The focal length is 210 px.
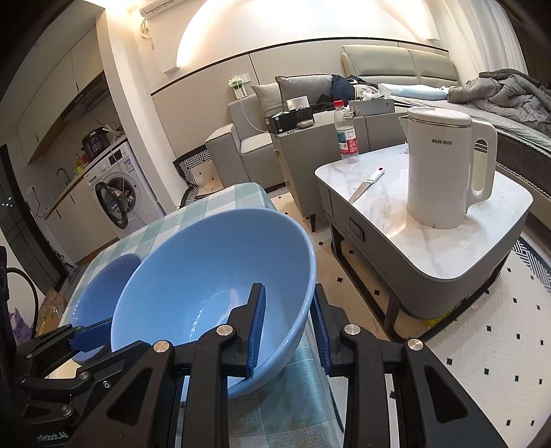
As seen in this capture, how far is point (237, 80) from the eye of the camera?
148.9 cm

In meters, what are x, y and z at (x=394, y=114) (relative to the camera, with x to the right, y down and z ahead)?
(0.467, -0.529, 0.698)

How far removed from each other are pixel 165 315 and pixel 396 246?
0.372 metres

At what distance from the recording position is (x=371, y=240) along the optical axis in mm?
455

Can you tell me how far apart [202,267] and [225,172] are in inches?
50.12

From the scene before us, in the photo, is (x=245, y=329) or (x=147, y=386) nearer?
(x=147, y=386)

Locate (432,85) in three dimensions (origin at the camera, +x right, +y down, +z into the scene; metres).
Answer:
(1.754, -1.831, 1.540)

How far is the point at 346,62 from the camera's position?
147.9cm

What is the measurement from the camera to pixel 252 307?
0.096 meters

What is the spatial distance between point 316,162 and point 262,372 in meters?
0.799

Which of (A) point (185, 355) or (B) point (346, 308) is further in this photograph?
(B) point (346, 308)

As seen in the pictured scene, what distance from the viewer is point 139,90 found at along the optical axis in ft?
3.891

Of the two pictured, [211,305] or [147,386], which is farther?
[211,305]

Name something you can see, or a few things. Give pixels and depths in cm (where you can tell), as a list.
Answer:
- low marble-topped coffee table [482, 241]
- white kettle [444, 165]: 27.0 cm
- knife [365, 186]: 52.8 cm
- water bottle [346, 134]

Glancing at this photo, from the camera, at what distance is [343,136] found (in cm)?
63.2

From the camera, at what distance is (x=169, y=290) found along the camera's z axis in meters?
0.178

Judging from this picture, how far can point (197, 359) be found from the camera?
0.060 m

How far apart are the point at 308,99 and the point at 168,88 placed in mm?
1385
